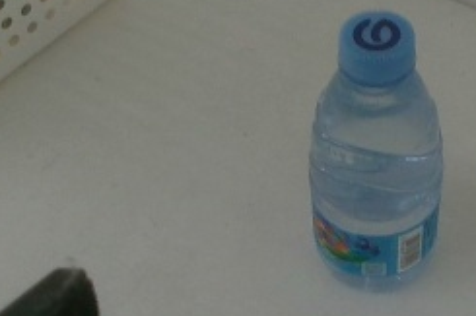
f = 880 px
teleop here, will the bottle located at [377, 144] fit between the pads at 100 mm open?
Yes.
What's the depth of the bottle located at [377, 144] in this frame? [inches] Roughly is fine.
15 in.
